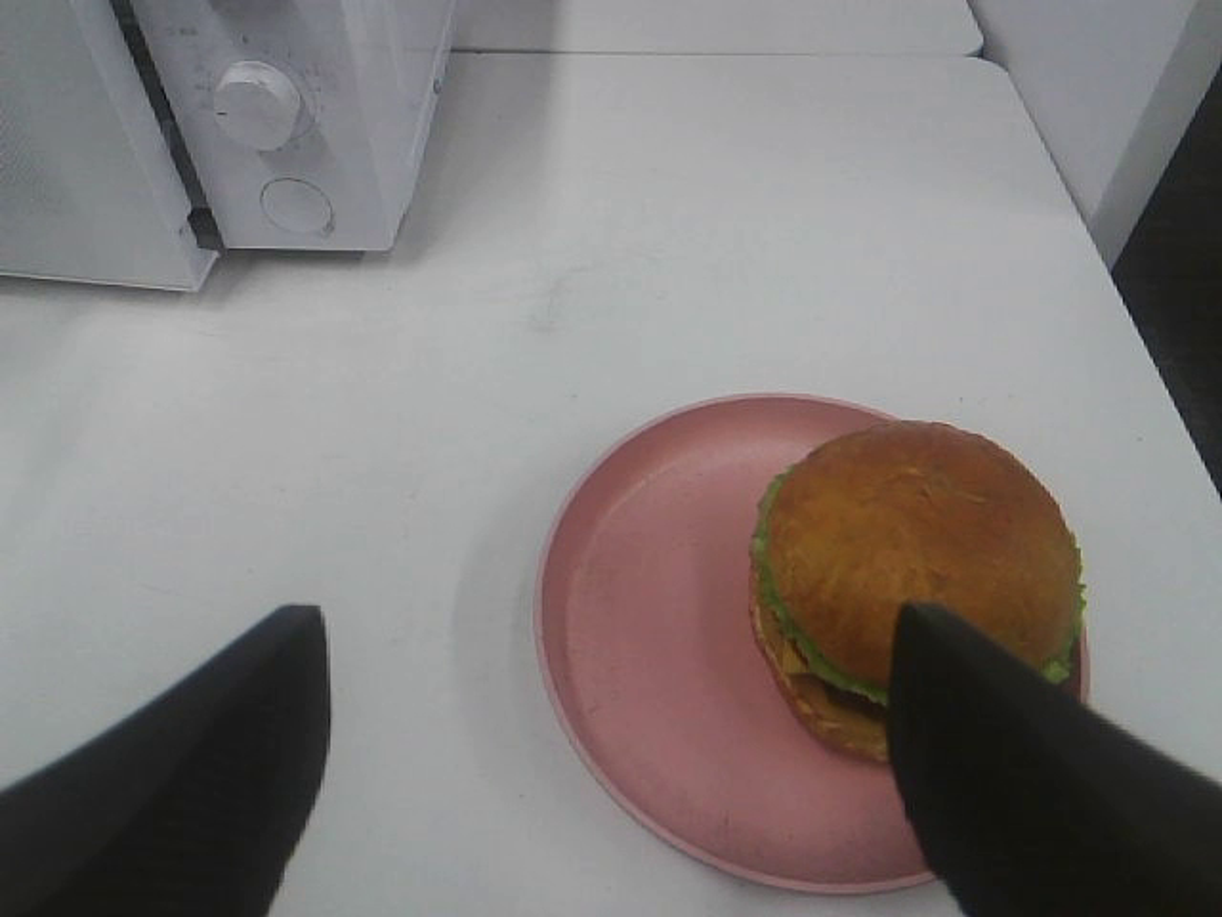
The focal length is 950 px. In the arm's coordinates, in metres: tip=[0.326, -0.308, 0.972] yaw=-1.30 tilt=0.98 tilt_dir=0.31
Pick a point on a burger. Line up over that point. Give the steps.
Burger: pixel (919, 545)
Going straight down, the gripper lands: below the picture
Offset right in the picture ≈ 0.093 m
Offset up in the picture ≈ 0.099 m
Picture right, in the arm's axes = (cos(yaw), sin(yaw)) = (cos(-1.30), sin(-1.30)) = (0.267, -0.964)
Picture up, in the arm's axes = (-sin(yaw), cos(yaw)) = (0.964, 0.267)
Move = offset right × picture right + offset up × picture up = 0.093 × (0.267, -0.964) + 0.099 × (0.964, 0.267) = (0.120, -0.063) m
Target = tip + move = (0.326, -0.308) + (0.120, -0.063) = (0.446, -0.371) m
Length of the move = √(0.120² + (-0.063)²) = 0.136 m
Lined up to begin with (within 0.02 m)? 0.136 ≥ 0.02, so no
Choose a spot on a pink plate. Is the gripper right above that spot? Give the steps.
Pink plate: pixel (640, 633)
Going straight down, the gripper lands: below the picture
Offset right in the picture ≈ 0.004 m
Offset up in the picture ≈ 0.108 m
Picture right, in the arm's axes = (cos(yaw), sin(yaw)) = (cos(-1.30), sin(-1.30)) = (0.267, -0.964)
Picture up, in the arm's axes = (-sin(yaw), cos(yaw)) = (0.964, 0.267)
Move = offset right × picture right + offset up × picture up = 0.004 × (0.267, -0.964) + 0.108 × (0.964, 0.267) = (0.105, 0.025) m
Target = tip + move = (0.326, -0.308) + (0.105, 0.025) = (0.431, -0.283) m
Length of the move = √(0.105² + 0.025²) = 0.108 m
Lined up (within 0.02 m)? 0.108 ≥ 0.02, so no
